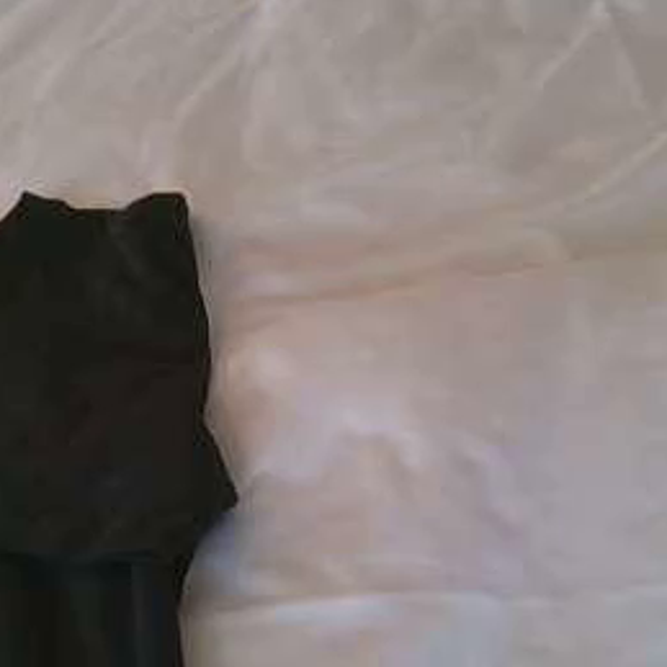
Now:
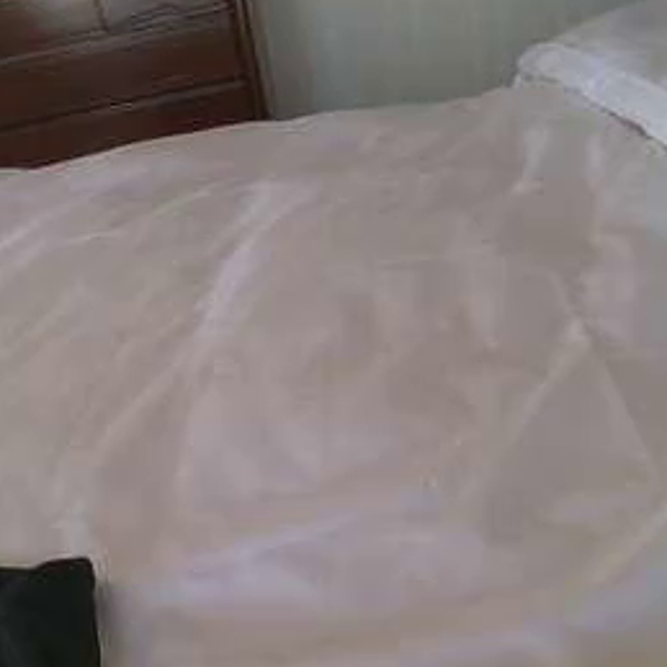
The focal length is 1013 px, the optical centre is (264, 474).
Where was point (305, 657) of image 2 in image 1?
[358, 259]
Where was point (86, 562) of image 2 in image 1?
[179, 196]
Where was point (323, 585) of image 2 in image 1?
[372, 211]
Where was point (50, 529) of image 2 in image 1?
[142, 182]
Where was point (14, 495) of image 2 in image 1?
[108, 158]
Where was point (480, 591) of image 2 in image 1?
[498, 208]
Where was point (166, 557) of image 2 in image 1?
[242, 198]
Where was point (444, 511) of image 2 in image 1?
[472, 153]
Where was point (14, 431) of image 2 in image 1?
[99, 109]
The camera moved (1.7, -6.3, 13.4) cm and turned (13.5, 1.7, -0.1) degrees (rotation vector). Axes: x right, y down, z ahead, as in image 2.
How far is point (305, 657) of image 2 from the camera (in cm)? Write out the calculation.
In image 1: (358, 259)
Lens distortion: small
Without the rotation = (358, 259) rotated by (-13.5, -1.7, 0.1) degrees = (326, 501)
Shift in y = 501 - 657 = -156 px
Pixels from centre = 501 - 474 = 27 px
Depth = (focal length * move down - pixels from centre * move ahead) / shift = (1013 * (-6.3) - 27 * 13.4) / (-156) = (-6381.9 - 361.8) / (-156) = -6743.7 / (-156) = 43.2 cm
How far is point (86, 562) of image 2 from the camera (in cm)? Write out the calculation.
In image 1: (179, 196)
Lens distortion: small
Without the rotation = (179, 196) rotated by (-13.5, -1.7, 0.1) degrees = (152, 441)
Shift in y = 441 - 562 = -121 px
Pixels from centre = 441 - 474 = -33 px
Depth = (focal length * move down - pixels from centre * move ahead) / shift = (1013 * (-6.3) - (-33) * 13.4) / (-121) = (-6381.9 - (-442.2)) / (-121) = -5939.7 / (-121) = 49.1 cm
